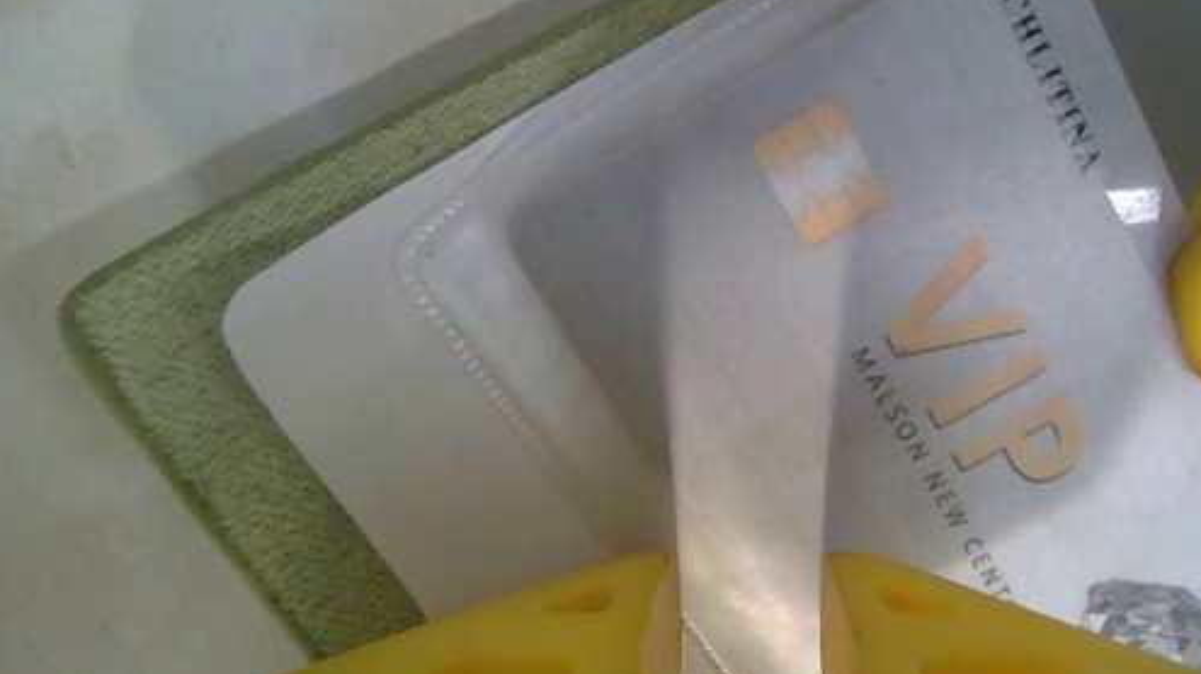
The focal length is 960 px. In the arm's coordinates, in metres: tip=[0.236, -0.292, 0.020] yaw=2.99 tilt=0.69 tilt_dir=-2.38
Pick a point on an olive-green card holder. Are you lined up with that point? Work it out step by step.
Olive-green card holder: at (173, 364)
Spot straight below the gripper: (746, 598)
Offset right in the picture ≈ -0.050 m
Offset up in the picture ≈ 0.024 m
Picture right, in the arm's axes = (cos(yaw), sin(yaw)) = (cos(2.99), sin(2.99)) = (-0.989, 0.151)
Picture up, in the arm's axes = (-sin(yaw), cos(yaw)) = (-0.151, -0.989)
Move = offset right * picture right + offset up * picture up = -0.050 * (-0.989, 0.151) + 0.024 * (-0.151, -0.989) = (0.046, -0.031) m
Goal = tip + move = (0.236, -0.292) + (0.046, -0.031) = (0.282, -0.323) m
Distance to move = sqrt(0.046^2 + (-0.031)^2) = 0.055 m
Lined up (within 0.02 m)? 0.055 >= 0.02, so no
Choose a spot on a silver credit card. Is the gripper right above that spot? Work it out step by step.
Silver credit card: at (998, 316)
Spot straight below the gripper: (746, 598)
Offset right in the picture ≈ 0.019 m
Offset up in the picture ≈ 0.028 m
Picture right, in the arm's axes = (cos(yaw), sin(yaw)) = (cos(2.99), sin(2.99)) = (-0.989, 0.151)
Picture up, in the arm's axes = (-sin(yaw), cos(yaw)) = (-0.151, -0.989)
Move = offset right * picture right + offset up * picture up = 0.019 * (-0.989, 0.151) + 0.028 * (-0.151, -0.989) = (-0.023, -0.025) m
Goal = tip + move = (0.236, -0.292) + (-0.023, -0.025) = (0.213, -0.317) m
Distance to move = sqrt((-0.023)^2 + (-0.025)^2) = 0.034 m
Lined up (within 0.02 m)? 0.034 >= 0.02, so no
